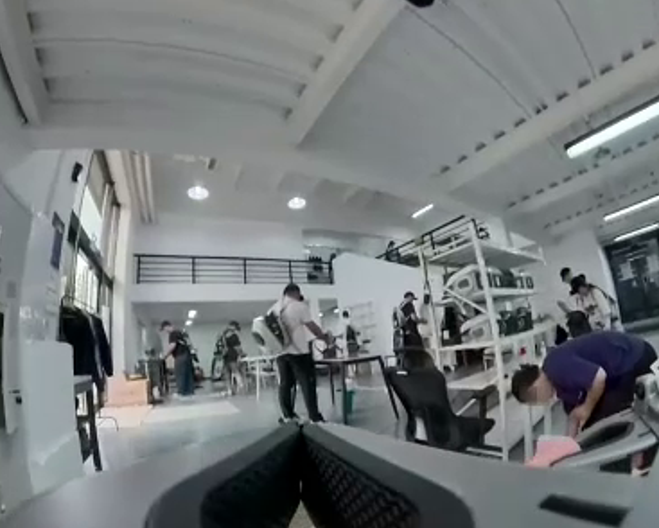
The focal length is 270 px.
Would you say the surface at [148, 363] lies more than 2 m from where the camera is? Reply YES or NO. YES.
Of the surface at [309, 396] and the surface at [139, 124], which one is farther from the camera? The surface at [309, 396].
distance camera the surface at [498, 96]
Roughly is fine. 1.9 m.
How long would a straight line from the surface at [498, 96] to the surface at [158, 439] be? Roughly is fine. 4.5 m.
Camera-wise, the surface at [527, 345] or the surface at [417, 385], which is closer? The surface at [417, 385].
